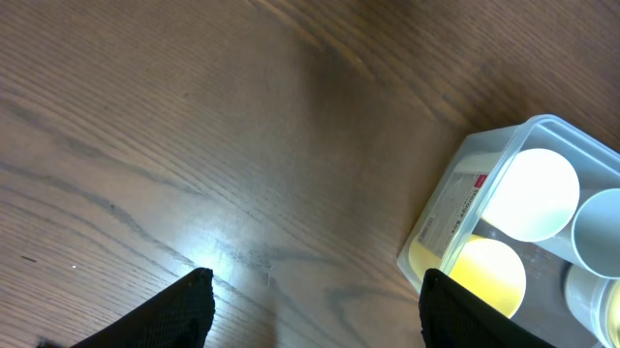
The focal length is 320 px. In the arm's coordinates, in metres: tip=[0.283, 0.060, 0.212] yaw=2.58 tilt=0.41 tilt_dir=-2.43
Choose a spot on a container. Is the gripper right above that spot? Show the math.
Container: at (457, 203)
Spot straight below the gripper: (283, 194)
Gap right in the picture ≈ 0.147 m
Gap up in the picture ≈ -0.001 m
Picture right, in the arm's axes = (cos(yaw), sin(yaw)) = (cos(2.58), sin(2.58)) = (-0.846, 0.533)
Picture up, in the arm's axes = (-sin(yaw), cos(yaw)) = (-0.533, -0.846)
Move = gap right * picture right + gap up * picture up = 0.147 * (-0.846, 0.533) + (-0.001) * (-0.533, -0.846) = (-0.124, 0.079) m
Goal = tip + move = (0.283, 0.060) + (-0.124, 0.079) = (0.159, 0.139) m
Length of the move = sqrt((-0.124)^2 + 0.079^2) = 0.147 m
Lined up (within 0.02 m)? 0.147 >= 0.02, so no
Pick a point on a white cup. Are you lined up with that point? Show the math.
White cup: at (586, 243)
Spot straight below the gripper: (283, 194)
Gap right in the picture ≈ 0.256 m
Gap up in the picture ≈ -0.034 m
Picture right, in the arm's axes = (cos(yaw), sin(yaw)) = (cos(2.58), sin(2.58)) = (-0.846, 0.533)
Picture up, in the arm's axes = (-sin(yaw), cos(yaw)) = (-0.533, -0.846)
Move = gap right * picture right + gap up * picture up = 0.256 * (-0.846, 0.533) + (-0.034) * (-0.533, -0.846) = (-0.198, 0.165) m
Goal = tip + move = (0.283, 0.060) + (-0.198, 0.165) = (0.085, 0.225) m
Length of the move = sqrt((-0.198)^2 + 0.165^2) = 0.258 m
Lined up (within 0.02 m)? 0.258 >= 0.02, so no
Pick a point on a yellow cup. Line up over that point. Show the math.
Yellow cup: at (487, 272)
Spot straight below the gripper: (283, 194)
Gap right in the picture ≈ 0.164 m
Gap up in the picture ≈ -0.055 m
Picture right, in the arm's axes = (cos(yaw), sin(yaw)) = (cos(2.58), sin(2.58)) = (-0.846, 0.533)
Picture up, in the arm's axes = (-sin(yaw), cos(yaw)) = (-0.533, -0.846)
Move = gap right * picture right + gap up * picture up = 0.164 * (-0.846, 0.533) + (-0.055) * (-0.533, -0.846) = (-0.109, 0.134) m
Goal = tip + move = (0.283, 0.060) + (-0.109, 0.134) = (0.174, 0.194) m
Length of the move = sqrt((-0.109)^2 + 0.134^2) = 0.173 m
Lined up already (within 0.02 m)? 0.173 >= 0.02, so no
